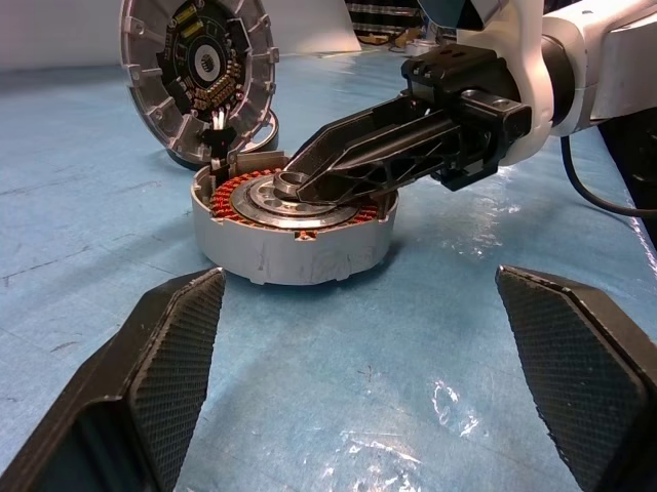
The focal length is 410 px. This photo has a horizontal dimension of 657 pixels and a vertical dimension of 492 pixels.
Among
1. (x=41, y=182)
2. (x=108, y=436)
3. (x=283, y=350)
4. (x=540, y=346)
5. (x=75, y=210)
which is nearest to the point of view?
(x=108, y=436)

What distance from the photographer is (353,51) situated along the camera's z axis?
111.5 cm

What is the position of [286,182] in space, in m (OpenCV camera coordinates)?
(-0.020, -0.032, 0.190)

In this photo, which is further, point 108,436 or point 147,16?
point 147,16

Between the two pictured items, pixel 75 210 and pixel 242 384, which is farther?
pixel 75 210

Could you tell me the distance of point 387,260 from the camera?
0.200 meters

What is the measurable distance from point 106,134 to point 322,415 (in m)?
0.318

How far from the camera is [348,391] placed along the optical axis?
0.430ft

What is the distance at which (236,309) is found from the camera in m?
0.161

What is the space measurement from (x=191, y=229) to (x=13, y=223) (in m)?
0.089

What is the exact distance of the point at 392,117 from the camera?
0.203 m

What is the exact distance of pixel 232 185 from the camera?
197 millimetres

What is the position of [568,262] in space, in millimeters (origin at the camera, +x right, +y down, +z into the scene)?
(127, 6, 211)

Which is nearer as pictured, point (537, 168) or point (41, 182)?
point (41, 182)

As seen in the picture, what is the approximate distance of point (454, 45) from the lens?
7.45 inches

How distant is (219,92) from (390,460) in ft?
0.581

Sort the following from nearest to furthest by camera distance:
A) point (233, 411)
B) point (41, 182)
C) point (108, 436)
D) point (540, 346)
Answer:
1. point (108, 436)
2. point (540, 346)
3. point (233, 411)
4. point (41, 182)

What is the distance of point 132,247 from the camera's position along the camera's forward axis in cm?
19.2

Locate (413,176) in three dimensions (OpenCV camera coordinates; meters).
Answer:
(0.038, -0.033, 0.179)

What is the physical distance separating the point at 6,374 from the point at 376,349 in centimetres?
12.1

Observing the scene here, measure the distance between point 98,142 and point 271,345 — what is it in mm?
264

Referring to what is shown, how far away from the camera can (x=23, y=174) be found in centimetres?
25.3
